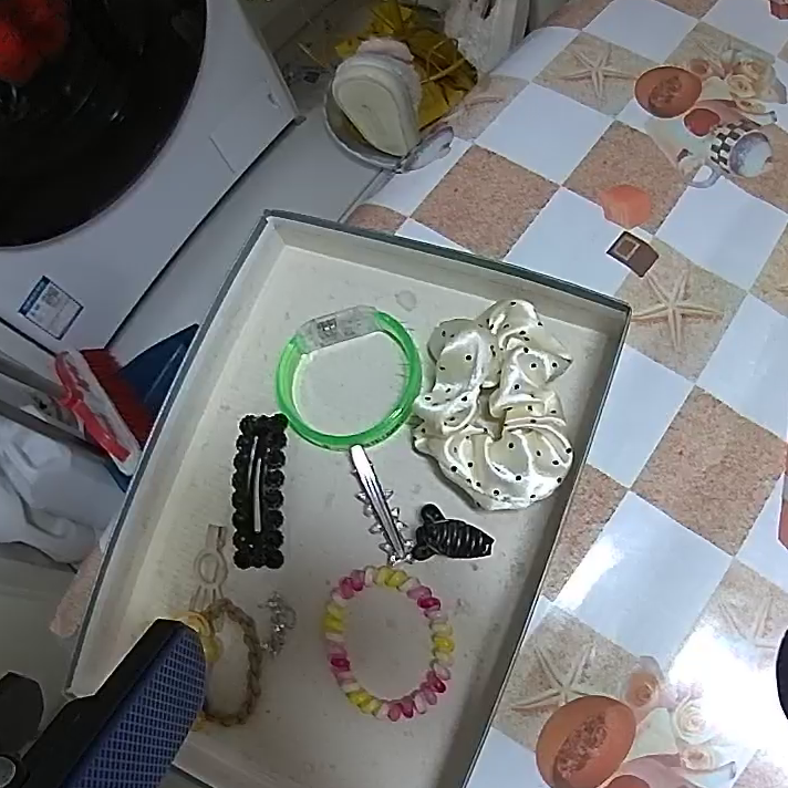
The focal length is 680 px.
In this photo, with respect to the black barrette at (261, 493), does the shallow white tray at (563, 498) appear left or right?
Answer:
Right.
Assess: is the cream scrunchie at (497, 404) narrow enough for a finger spread of 3 cm?
Answer:
Nope.
Compared with the cream scrunchie at (497, 404), which side is the black barrette at (261, 493) on in the image, left or right?
Answer:
Left.
